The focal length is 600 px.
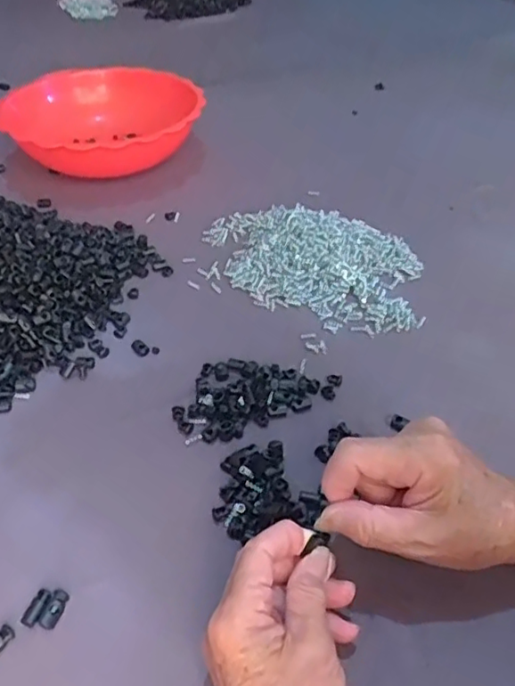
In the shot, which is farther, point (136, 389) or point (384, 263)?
point (384, 263)

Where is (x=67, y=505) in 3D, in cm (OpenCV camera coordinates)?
(-13.1, 11.2, 41.1)

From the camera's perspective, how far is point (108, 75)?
760mm

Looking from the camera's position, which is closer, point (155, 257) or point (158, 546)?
point (158, 546)

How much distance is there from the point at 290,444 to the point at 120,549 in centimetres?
13.6

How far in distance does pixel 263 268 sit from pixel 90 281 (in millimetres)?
166

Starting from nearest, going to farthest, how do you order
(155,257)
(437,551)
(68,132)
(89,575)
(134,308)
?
(437,551) → (89,575) → (134,308) → (155,257) → (68,132)

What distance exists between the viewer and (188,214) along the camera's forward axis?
0.68 meters

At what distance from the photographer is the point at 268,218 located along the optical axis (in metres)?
0.65

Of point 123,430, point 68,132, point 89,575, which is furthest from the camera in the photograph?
point 68,132

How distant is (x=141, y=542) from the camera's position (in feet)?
1.29

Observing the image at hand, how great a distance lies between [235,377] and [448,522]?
216 millimetres

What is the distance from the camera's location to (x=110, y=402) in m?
0.47

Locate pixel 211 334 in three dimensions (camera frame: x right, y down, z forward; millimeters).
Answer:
(-41, -8, 527)

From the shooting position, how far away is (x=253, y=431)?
0.45m

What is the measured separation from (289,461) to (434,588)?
12.2cm

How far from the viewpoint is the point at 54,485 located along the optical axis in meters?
0.42

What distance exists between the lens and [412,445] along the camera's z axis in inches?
12.61

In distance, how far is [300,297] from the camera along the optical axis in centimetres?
55.8

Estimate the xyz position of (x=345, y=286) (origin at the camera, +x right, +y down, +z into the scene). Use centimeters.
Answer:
(8.3, -5.3, 56.1)

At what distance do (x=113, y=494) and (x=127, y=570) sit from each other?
0.06 meters

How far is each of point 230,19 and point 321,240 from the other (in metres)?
0.92

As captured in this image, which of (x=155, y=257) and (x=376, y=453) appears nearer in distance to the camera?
(x=376, y=453)
